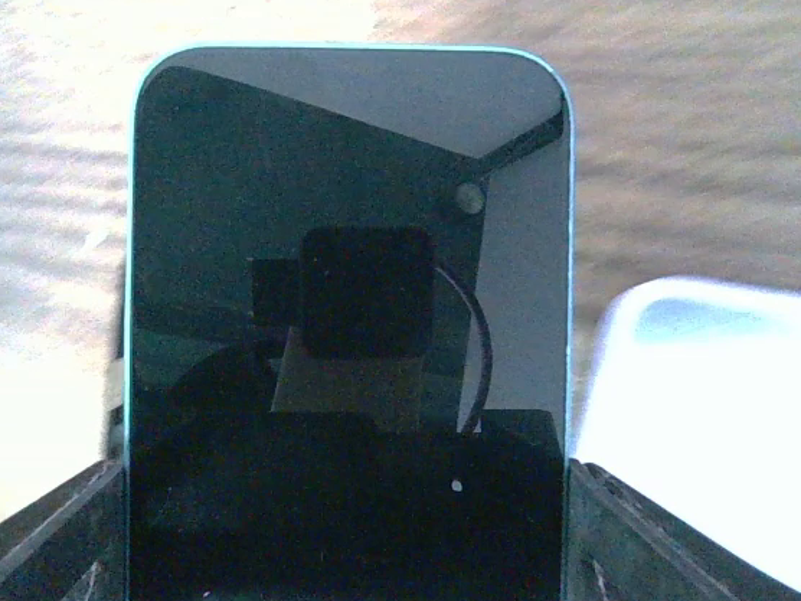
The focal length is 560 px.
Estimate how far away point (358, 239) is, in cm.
8.6
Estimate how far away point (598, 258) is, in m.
0.15
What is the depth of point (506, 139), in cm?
8.8
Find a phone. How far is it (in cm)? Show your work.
Location: (347, 287)
Endpoints: (126, 342), (566, 342)
Size in pixels = 566 - 126 = 440 px
Physical size ≈ 6.8 cm
Depth = focal length * physical size / size in pixels = 560 * 6.8 / 440 = 8.7 cm
